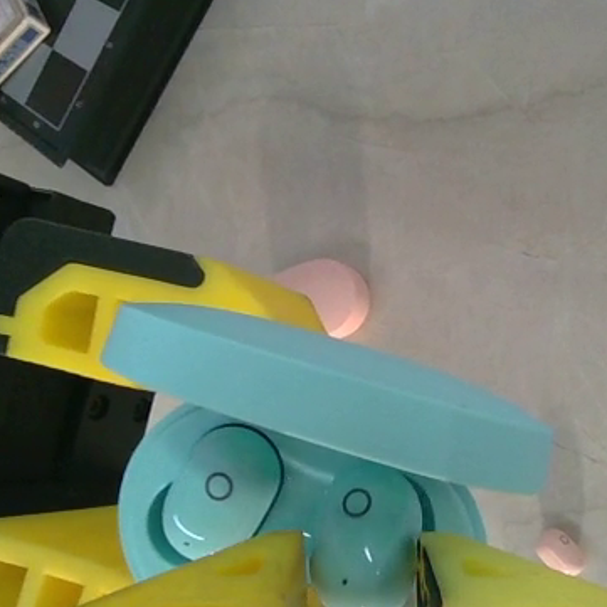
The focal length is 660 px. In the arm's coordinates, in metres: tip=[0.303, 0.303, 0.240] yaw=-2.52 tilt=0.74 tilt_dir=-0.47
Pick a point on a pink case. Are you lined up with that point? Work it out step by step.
Pink case: pixel (330, 295)
Spot straight below the gripper: (360, 565)
Gap right in the picture ≈ -0.099 m
Gap up in the picture ≈ 0.088 m
Picture right, in the arm's axes = (cos(yaw), sin(yaw)) = (cos(-2.52), sin(-2.52)) = (-0.813, -0.582)
Picture up, in the arm's axes = (-sin(yaw), cos(yaw)) = (0.582, -0.813)
Move = gap right × picture right + gap up × picture up = -0.099 × (-0.813, -0.582) + 0.088 × (0.582, -0.813) = (0.132, -0.014) m
Goal = tip + move = (0.303, 0.303) + (0.132, -0.014) = (0.435, 0.289) m
Length of the move = √(0.132² + (-0.014)²) = 0.133 m
Lined up (within 0.02 m)? 0.133 ≥ 0.02, so no
